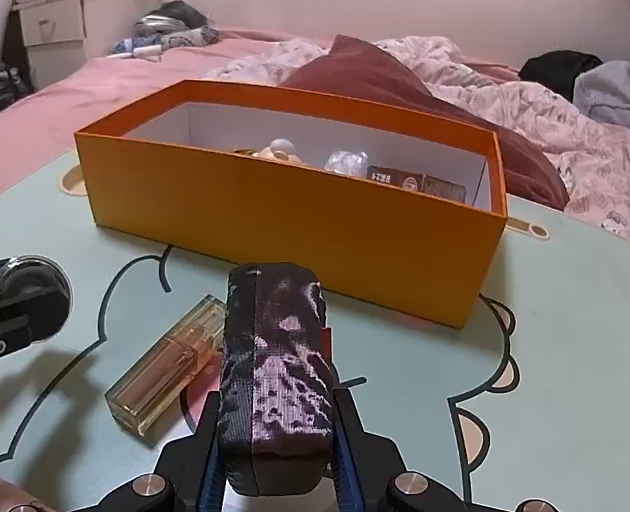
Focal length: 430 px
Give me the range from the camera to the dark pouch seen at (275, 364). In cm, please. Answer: 9.8 cm
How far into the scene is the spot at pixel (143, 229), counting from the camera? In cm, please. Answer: 24.2 cm
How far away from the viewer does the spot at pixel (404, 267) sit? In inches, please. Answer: 7.7 in
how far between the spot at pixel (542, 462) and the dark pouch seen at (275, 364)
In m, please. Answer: 0.133 m
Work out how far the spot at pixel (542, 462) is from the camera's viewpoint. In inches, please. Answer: 5.8 in
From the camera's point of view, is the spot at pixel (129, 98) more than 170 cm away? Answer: no
